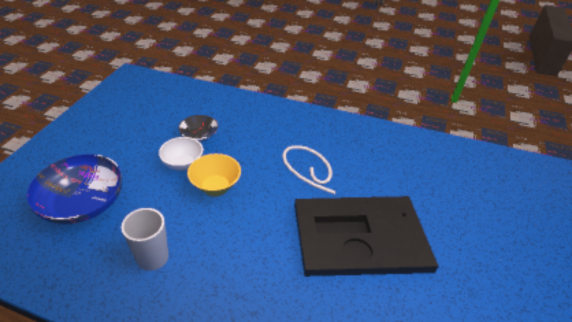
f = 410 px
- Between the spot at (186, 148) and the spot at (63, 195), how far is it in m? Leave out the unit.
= 0.236
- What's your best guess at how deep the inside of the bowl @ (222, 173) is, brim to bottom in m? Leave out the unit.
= 0.034
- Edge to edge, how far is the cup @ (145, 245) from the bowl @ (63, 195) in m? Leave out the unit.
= 0.083
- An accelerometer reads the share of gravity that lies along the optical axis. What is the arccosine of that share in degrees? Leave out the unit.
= 48
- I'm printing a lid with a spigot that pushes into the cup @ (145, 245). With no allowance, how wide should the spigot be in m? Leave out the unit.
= 0.053
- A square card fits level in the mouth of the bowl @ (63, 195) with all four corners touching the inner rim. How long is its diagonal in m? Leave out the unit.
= 0.150
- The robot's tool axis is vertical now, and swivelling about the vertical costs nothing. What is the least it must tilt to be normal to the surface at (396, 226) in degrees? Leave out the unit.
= 0
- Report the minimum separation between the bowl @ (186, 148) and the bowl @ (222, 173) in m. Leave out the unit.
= 0.008
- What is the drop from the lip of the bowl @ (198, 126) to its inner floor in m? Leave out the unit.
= 0.019
